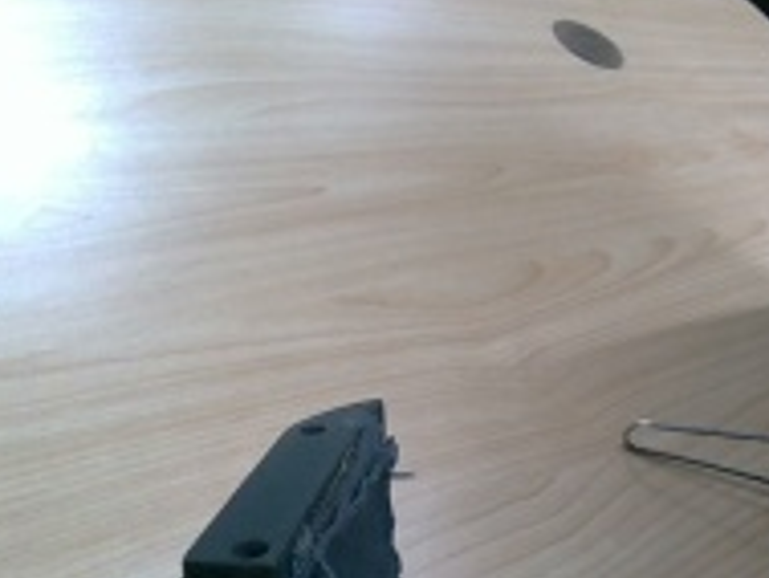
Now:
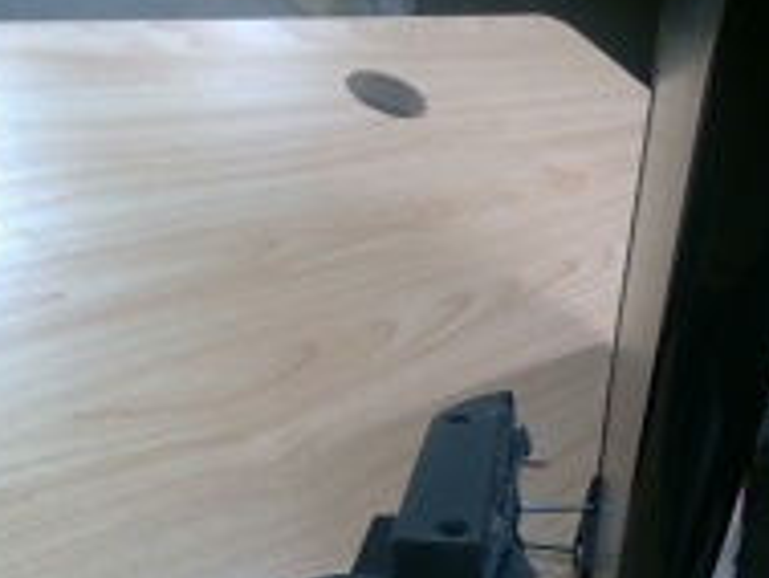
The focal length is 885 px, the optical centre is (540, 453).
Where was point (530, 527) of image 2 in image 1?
[739, 457]
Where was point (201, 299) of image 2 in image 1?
[440, 210]
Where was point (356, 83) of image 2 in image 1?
[560, 31]
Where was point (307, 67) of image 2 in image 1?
[514, 10]
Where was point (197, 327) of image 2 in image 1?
[438, 235]
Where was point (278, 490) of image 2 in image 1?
[516, 391]
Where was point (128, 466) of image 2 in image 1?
[388, 350]
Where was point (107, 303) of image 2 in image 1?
[361, 202]
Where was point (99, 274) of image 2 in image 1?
[353, 176]
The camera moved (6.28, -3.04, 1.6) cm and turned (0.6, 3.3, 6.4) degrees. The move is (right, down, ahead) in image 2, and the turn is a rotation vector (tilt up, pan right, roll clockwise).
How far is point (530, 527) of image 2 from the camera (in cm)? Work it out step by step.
Match in image 1: (739, 457)
Lens distortion: small
With the camera's turn undone = (739, 457) rotated by (-0.6, -3.3, -6.4) degrees = (686, 447)
Parallax in x = 686 - 530 = 156 px
Pixels from centre = 686 - 540 = 146 px
Depth = (focal length · move right - pixels from centre · move ahead) / parallax = (885 · 6.28 - 146 · 1.6) / 156 = (5557.8 - 233.6) / 156 = 5324.2 / 156 = 34.1 cm
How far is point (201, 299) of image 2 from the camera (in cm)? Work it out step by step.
Match in image 1: (440, 210)
Lens distortion: small
With the camera's turn undone = (440, 210) rotated by (-0.6, -3.3, -6.4) degrees = (362, 233)
Parallax in x = 362 - 201 = 161 px
Pixels from centre = 362 - 540 = -178 px
Depth = (focal length · move right - pixels from centre · move ahead) / parallax = (885 · 6.28 - (-178) · 1.6) / 161 = (5557.8 - (-284.8)) / 161 = 5842.6 / 161 = 36.3 cm
